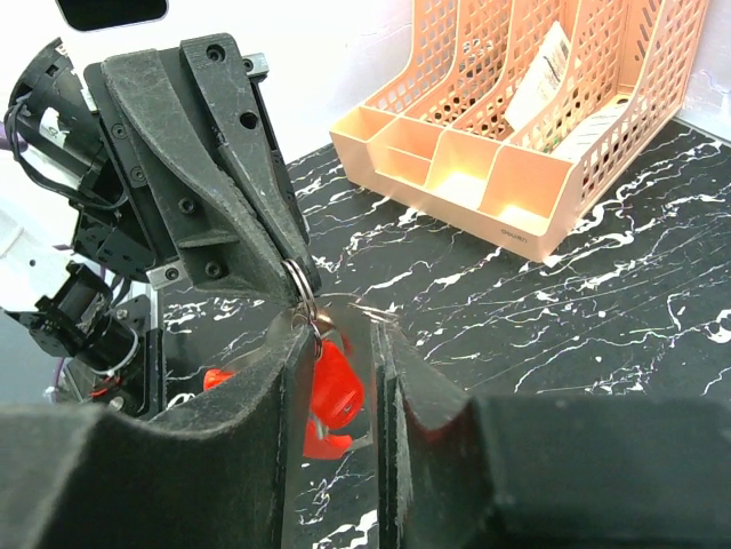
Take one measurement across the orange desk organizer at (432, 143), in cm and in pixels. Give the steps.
Actual size ~ 34.1 cm
Edges: (412, 40), (647, 142)
Size in pixels = sqrt((647 - 412)**2 + (142 - 40)**2) = 256 px
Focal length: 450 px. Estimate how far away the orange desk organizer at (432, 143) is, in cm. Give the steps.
Depth = focal length * actual size / size in pixels = 450 * 34.1 / 256 = 59.9 cm
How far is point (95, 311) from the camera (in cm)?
49.1
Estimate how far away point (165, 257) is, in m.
0.206
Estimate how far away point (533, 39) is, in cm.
57.4
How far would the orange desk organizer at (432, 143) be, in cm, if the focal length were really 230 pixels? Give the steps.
Depth = focal length * actual size / size in pixels = 230 * 34.1 / 256 = 30.6 cm
